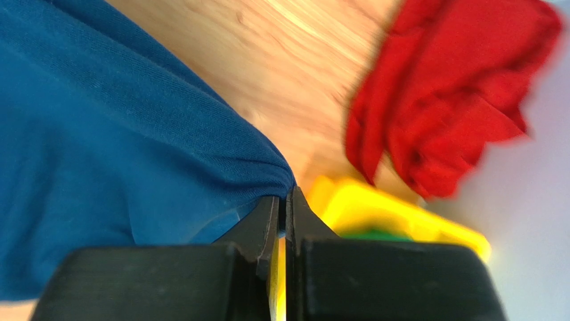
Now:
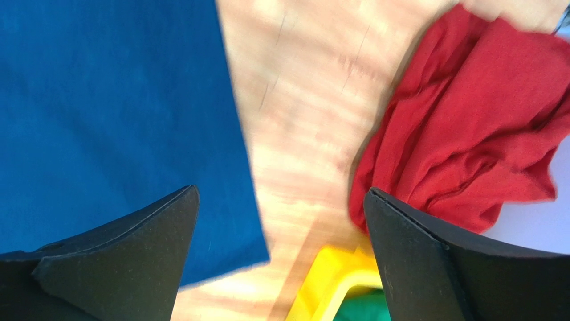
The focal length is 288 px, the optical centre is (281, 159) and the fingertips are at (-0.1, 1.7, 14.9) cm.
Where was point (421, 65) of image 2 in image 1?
[412, 9]
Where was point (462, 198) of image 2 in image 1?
[446, 136]
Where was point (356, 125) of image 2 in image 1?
[352, 61]
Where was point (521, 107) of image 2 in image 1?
[497, 48]
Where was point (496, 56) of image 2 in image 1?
out of view
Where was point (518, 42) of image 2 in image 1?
out of view
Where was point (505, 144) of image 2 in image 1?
[484, 81]
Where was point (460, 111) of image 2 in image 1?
[444, 50]
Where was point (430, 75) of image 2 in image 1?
[419, 18]
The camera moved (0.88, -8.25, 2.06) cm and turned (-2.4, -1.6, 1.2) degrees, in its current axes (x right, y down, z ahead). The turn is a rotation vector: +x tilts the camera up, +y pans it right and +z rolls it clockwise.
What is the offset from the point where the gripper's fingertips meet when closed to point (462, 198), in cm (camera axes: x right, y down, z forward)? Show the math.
In image 1: (446, 136)
Lens distortion: small
Corrected for the turn = (446, 136) rotated by (2.4, 1.6, -1.2) degrees = (457, 120)
Shift in y = 120 - 198 = -78 px
Pixels from centre = 120 - 159 = -39 px
Depth = (focal length * move down - pixels from centre * move ahead) / shift = (288 * (-8.25) - (-39) * 2.06) / (-78) = (-2376 - (-80.34)) / (-78) = -2295.66 / (-78) = 29.4 cm
Right of the camera ~ 18.7 cm
Down from the camera ~ 4.0 cm
Offset = (right, down, depth) - fingertips = (18.7, 4.0, 29.4) - (-0.1, 1.7, 14.9) = (18.8, 2.3, 14.5) cm
Between the fingers? no
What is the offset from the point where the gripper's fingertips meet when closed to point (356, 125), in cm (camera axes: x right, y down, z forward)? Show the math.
In image 1: (352, 61)
Lens distortion: small
Corrected for the turn = (352, 61) rotated by (2.4, 1.6, -1.2) degrees = (360, 45)
Shift in y = 45 - 125 = -80 px
Pixels from centre = 45 - 159 = -114 px
Depth = (focal length * move down - pixels from centre * move ahead) / shift = (288 * (-8.25) - (-114) * 2.06) / (-80) = (-2376 - (-234.84)) / (-80) = -2141.16 / (-80) = 26.8 cm
Right of the camera = (x - centre x) * depth / focal length = (356 - 281) * 26.8 / 288 = 7.0 cm
Down from the camera = (y - centre y) * depth / focal length = (125 - 159) * 26.8 / 288 = -3.2 cm
Offset = (right, down, depth) - fingertips = (7.0, -3.2, 26.8) - (-0.1, 1.7, 14.9) = (7.1, -4.9, 11.9) cm
Between the fingers? no
